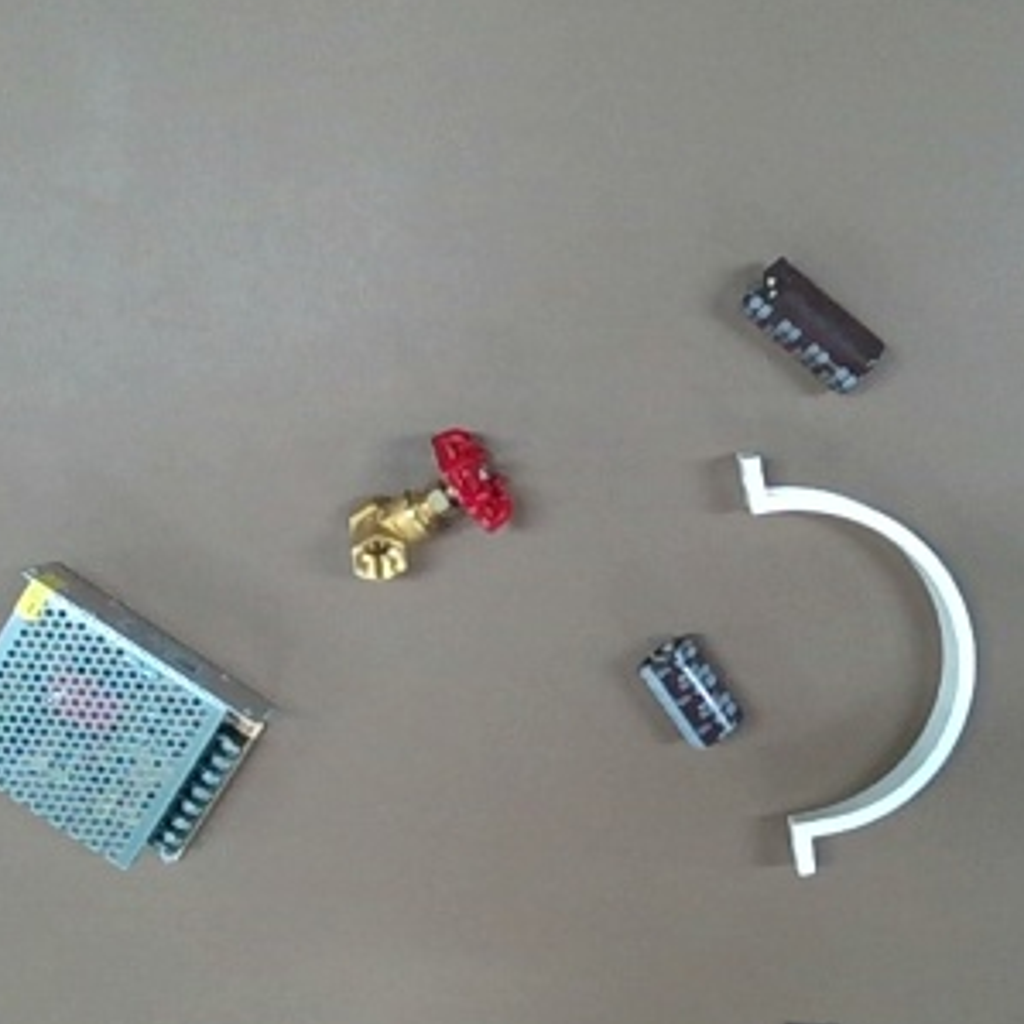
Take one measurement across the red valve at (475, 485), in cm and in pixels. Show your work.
Actual size ≈ 4.7 cm
Edges: (446, 433), (498, 526)
Apparent size = sqrt((498 - 446)^2 + (526 - 433)^2) = 107 px
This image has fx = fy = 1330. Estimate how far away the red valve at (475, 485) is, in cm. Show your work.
Depth = focal length * actual size / apparent size = 1330 * 4.7 / 107 = 58.4 cm
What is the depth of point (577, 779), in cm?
64.6
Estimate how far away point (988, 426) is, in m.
0.60
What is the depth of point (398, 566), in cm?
60.5
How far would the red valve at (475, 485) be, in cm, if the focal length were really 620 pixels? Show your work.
Depth = focal length * actual size / apparent size = 620 * 4.7 / 107 = 27.2 cm
